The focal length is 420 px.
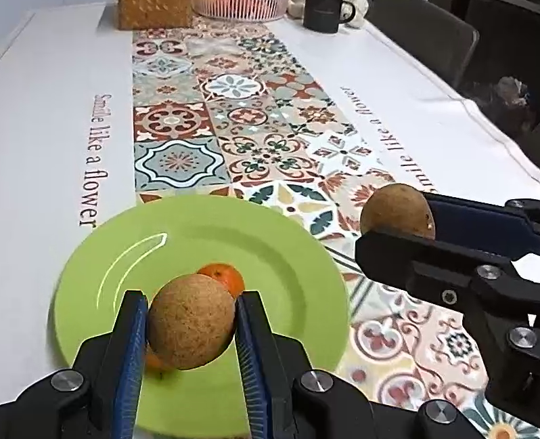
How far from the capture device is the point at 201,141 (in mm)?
478

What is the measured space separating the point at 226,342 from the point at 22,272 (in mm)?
270

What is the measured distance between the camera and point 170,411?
0.758 feet

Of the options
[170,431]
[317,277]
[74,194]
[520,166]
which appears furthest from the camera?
[520,166]

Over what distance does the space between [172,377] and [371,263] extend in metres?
0.18

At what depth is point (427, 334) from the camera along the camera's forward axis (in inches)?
12.57

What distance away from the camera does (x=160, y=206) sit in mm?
357

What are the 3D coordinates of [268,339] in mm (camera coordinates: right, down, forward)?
(0, 30, 103)

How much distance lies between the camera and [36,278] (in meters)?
0.30

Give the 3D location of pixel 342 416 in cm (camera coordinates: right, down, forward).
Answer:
(1.6, 3.8, 7.5)

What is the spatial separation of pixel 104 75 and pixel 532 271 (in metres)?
0.65

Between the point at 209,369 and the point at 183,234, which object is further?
the point at 183,234

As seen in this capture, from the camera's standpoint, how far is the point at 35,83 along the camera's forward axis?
554 mm

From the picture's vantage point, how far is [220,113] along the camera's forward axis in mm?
531

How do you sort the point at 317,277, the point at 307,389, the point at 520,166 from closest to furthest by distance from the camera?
1. the point at 307,389
2. the point at 317,277
3. the point at 520,166

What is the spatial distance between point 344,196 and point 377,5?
755 mm

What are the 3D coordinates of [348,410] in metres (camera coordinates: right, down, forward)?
(0.017, 0.038, 0.076)

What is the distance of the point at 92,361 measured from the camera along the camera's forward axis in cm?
9.0

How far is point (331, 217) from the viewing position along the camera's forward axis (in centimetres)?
40.7

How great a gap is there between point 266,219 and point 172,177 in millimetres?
121

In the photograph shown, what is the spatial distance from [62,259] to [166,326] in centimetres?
25.9

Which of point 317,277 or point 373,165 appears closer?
point 317,277

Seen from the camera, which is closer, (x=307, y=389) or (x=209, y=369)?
(x=307, y=389)
